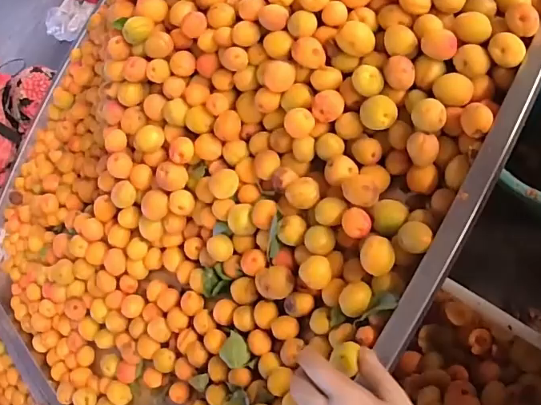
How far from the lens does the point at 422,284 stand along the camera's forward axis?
461mm

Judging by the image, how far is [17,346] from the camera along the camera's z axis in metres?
0.83

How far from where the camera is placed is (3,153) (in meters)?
1.31

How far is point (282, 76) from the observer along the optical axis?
0.58 metres

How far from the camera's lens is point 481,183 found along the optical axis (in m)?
0.46

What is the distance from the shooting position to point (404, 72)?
20.38 inches

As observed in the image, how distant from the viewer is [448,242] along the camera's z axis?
1.507ft

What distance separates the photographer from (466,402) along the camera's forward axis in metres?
0.55

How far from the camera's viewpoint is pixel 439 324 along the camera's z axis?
24.86 inches
